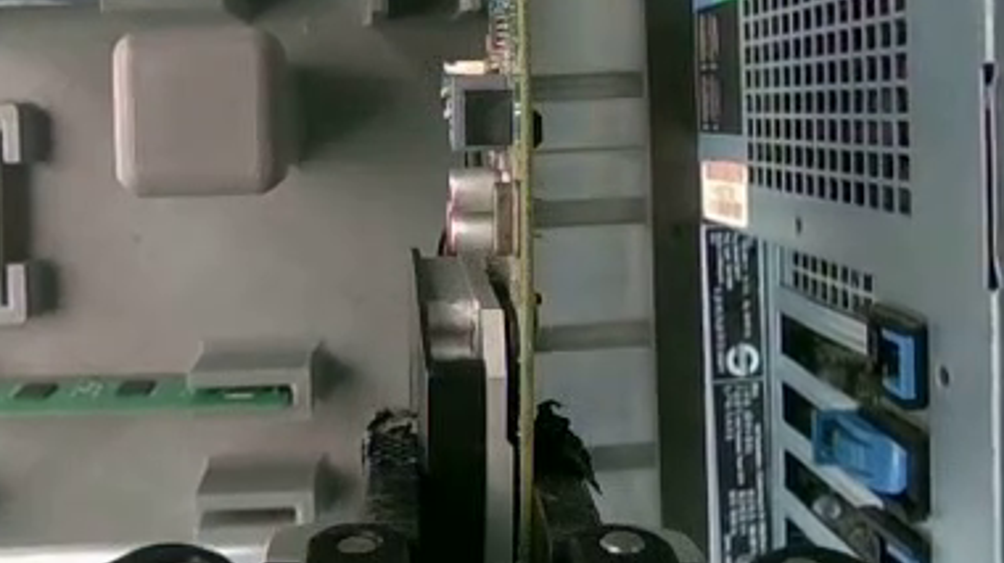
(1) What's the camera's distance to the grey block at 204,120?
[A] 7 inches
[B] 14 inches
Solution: A
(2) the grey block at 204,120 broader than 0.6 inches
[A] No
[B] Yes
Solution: B
